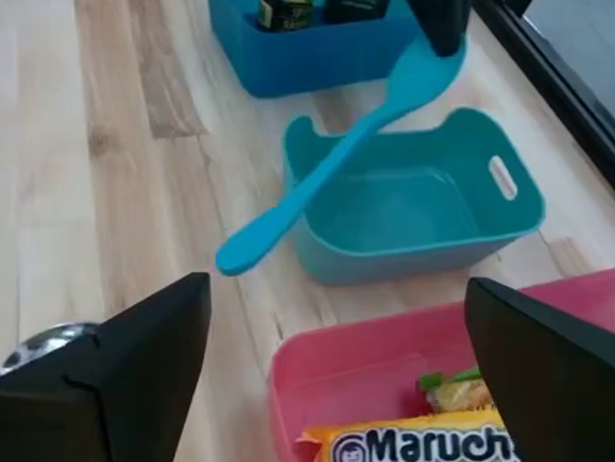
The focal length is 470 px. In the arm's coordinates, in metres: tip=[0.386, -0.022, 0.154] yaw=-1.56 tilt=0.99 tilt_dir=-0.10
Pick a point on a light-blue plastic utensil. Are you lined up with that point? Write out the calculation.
Light-blue plastic utensil: pixel (423, 74)
Where the gripper would land, going straight down: (278, 411)
Offset right in the picture ≈ 0.065 m
Offset up in the picture ≈ 0.153 m
Picture right, in the arm's axes = (cos(yaw), sin(yaw)) = (cos(-1.56), sin(-1.56)) = (0.011, -1.000)
Picture up, in the arm's axes = (-sin(yaw), cos(yaw)) = (1.000, 0.011)
Move = offset right × picture right + offset up × picture up = 0.065 × (0.011, -1.000) + 0.153 × (1.000, 0.011) = (0.154, -0.063) m
Target = tip + move = (0.386, -0.022) + (0.154, -0.063) = (0.540, -0.085) m
Distance to move = √(0.154² + (-0.063)²) = 0.166 m
Lined up (within 0.02 m)? 0.166 ≥ 0.02, so no
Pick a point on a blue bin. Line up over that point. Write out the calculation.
Blue bin: pixel (420, 207)
Where the gripper would land, going straight down: (278, 411)
Offset right in the picture ≈ 0.107 m
Offset up in the picture ≈ 0.154 m
Picture right, in the arm's axes = (cos(yaw), sin(yaw)) = (cos(-1.56), sin(-1.56)) = (0.011, -1.000)
Picture up, in the arm's axes = (-sin(yaw), cos(yaw)) = (1.000, 0.011)
Move = offset right × picture right + offset up × picture up = 0.107 × (0.011, -1.000) + 0.154 × (1.000, 0.011) = (0.155, -0.105) m
Target = tip + move = (0.386, -0.022) + (0.155, -0.105) = (0.541, -0.127) m
Distance to move = √(0.155² + (-0.105)²) = 0.187 m
Lined up already (within 0.02 m)? 0.187 ≥ 0.02, so no
